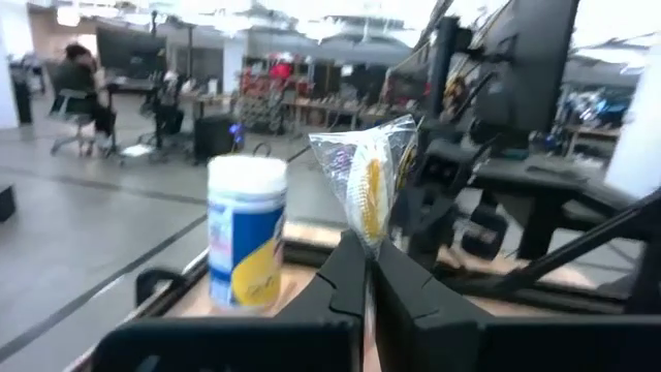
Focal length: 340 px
1. Tell me the distance from the viewpoint to point (622, 151). (in feet) A rough figure will do.
Approximately 11 ft.
2. Along the viewing direction, how far away is point (48, 228) in feet? A rough figure will do.
Somewhere near 8 ft.
3. How far is the person seated at (83, 88) from me, looking through this camera in feet? A rough figure will do.
Around 12 ft.
